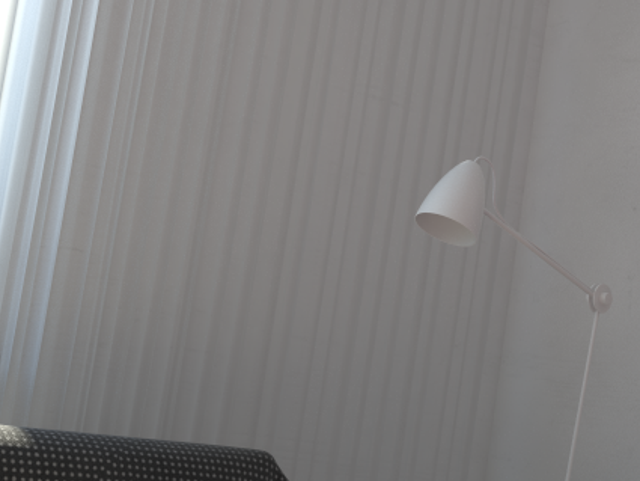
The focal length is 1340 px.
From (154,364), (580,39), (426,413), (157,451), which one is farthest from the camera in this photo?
(580,39)

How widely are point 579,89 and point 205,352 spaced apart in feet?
3.64

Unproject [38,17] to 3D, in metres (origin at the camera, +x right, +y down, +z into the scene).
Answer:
(-0.44, -0.35, 2.13)

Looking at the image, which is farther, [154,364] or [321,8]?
[321,8]

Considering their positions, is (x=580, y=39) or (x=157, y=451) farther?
(x=580, y=39)

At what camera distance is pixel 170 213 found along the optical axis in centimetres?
225

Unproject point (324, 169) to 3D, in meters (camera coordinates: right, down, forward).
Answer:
(0.01, -0.13, 2.49)

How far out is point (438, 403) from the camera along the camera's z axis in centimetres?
269

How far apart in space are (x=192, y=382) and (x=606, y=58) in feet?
3.93

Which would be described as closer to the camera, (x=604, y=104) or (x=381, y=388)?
(x=381, y=388)

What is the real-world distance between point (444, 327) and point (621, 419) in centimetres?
40

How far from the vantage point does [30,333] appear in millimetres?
2090

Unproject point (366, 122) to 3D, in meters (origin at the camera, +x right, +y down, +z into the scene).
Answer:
(0.09, -0.23, 2.57)

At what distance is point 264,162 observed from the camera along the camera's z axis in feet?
7.82

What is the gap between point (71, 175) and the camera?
2167 mm

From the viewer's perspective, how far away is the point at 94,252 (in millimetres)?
2179

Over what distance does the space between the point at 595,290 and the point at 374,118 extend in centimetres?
55

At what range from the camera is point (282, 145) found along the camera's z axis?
243 centimetres

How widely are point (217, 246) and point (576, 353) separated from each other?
0.88m

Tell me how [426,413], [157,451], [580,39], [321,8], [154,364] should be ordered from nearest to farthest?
1. [157,451]
2. [154,364]
3. [321,8]
4. [426,413]
5. [580,39]

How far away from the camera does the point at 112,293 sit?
7.24ft

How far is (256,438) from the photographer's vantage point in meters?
2.41

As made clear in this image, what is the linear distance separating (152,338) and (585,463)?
1.00 meters
